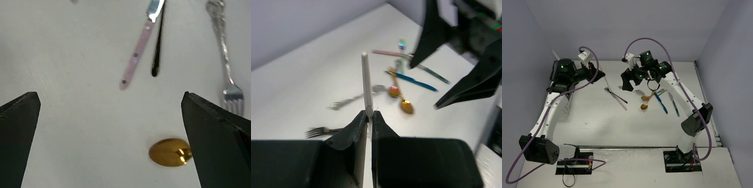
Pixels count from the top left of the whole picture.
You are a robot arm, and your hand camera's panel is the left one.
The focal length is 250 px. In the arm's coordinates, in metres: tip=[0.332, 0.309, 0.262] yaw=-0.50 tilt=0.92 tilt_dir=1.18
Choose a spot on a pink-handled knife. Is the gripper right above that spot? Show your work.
Pink-handled knife: at (142, 41)
Where the gripper would land: (135, 85)
Error right in the picture ≈ 0.013 m
Error up in the picture ≈ 0.068 m
Picture right, in the arm's axes = (cos(yaw), sin(yaw)) = (cos(-0.50), sin(-0.50)) = (0.878, -0.479)
Picture up, in the arm's axes = (-sin(yaw), cos(yaw)) = (0.479, 0.878)
Move = error right × picture right + error up × picture up = 0.013 × (0.878, -0.479) + 0.068 × (0.479, 0.878) = (0.044, 0.053) m
Target = tip + move = (0.332, 0.309) + (0.044, 0.053) = (0.376, 0.362) m
Length of the move = √(0.044² + 0.053²) = 0.069 m
Lined up (within 0.02 m)? 0.069 ≥ 0.02, so no
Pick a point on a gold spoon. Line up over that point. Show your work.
Gold spoon: at (169, 152)
Where the gripper would land: (135, 85)
Error right in the picture ≈ 0.050 m
Error up in the picture ≈ -0.097 m
Picture right, in the arm's axes = (cos(yaw), sin(yaw)) = (cos(-0.50), sin(-0.50)) = (0.878, -0.479)
Picture up, in the arm's axes = (-sin(yaw), cos(yaw)) = (0.479, 0.878)
Move = error right × picture right + error up × picture up = 0.050 × (0.878, -0.479) + (-0.097) × (0.479, 0.878) = (-0.003, -0.109) m
Target = tip + move = (0.332, 0.309) + (-0.003, -0.109) = (0.329, 0.200) m
Length of the move = √((-0.003)² + (-0.109)²) = 0.109 m
Lined up already (within 0.02 m)? 0.109 ≥ 0.02, so no
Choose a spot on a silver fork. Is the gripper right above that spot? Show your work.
Silver fork: at (225, 57)
Where the gripper would land: (135, 85)
Error right in the picture ≈ 0.136 m
Error up in the picture ≈ 0.041 m
Picture right, in the arm's axes = (cos(yaw), sin(yaw)) = (cos(-0.50), sin(-0.50)) = (0.878, -0.479)
Picture up, in the arm's axes = (-sin(yaw), cos(yaw)) = (0.479, 0.878)
Move = error right × picture right + error up × picture up = 0.136 × (0.878, -0.479) + 0.041 × (0.479, 0.878) = (0.139, -0.029) m
Target = tip + move = (0.332, 0.309) + (0.139, -0.029) = (0.471, 0.280) m
Length of the move = √(0.139² + (-0.029)²) = 0.142 m
Lined up (within 0.02 m)? 0.142 ≥ 0.02, so no
